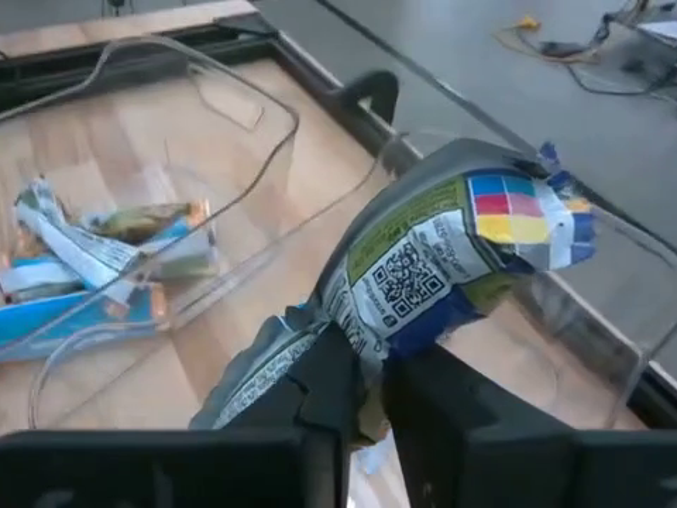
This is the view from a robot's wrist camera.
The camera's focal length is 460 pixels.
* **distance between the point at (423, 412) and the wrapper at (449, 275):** 0.9 in
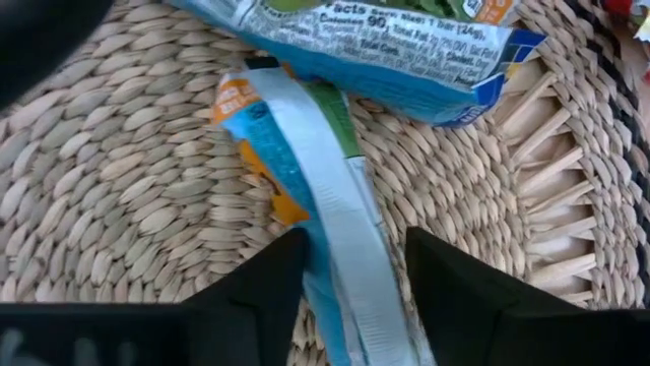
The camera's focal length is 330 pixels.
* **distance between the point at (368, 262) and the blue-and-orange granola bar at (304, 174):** 1.2 in
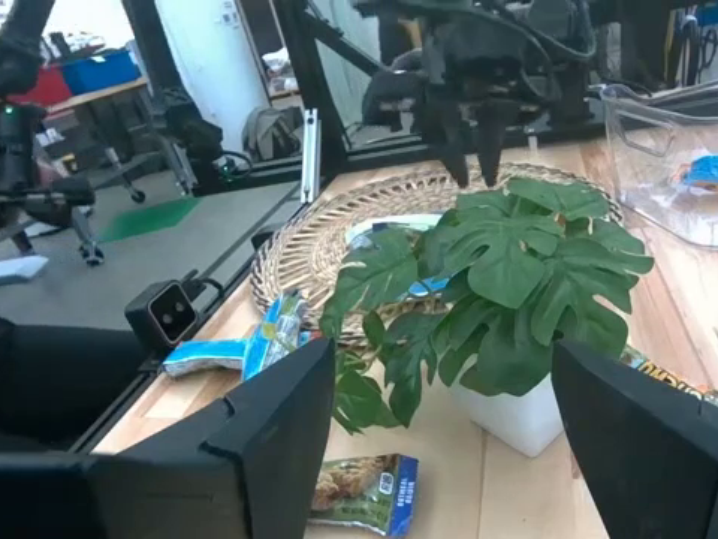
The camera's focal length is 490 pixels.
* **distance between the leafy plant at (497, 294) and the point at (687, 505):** 4.7 in
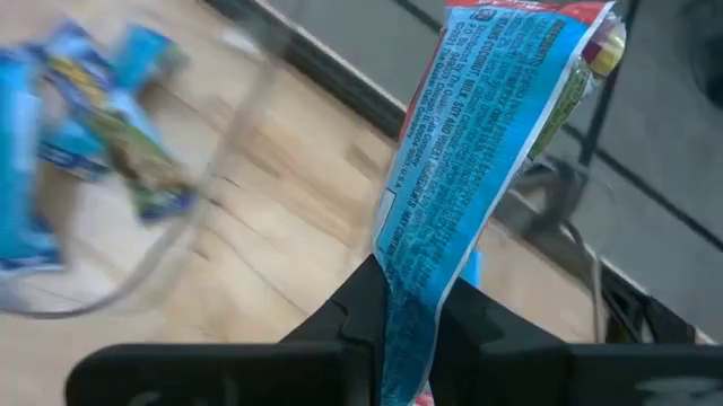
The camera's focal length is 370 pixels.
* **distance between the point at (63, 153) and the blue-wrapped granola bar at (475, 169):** 10.7 in
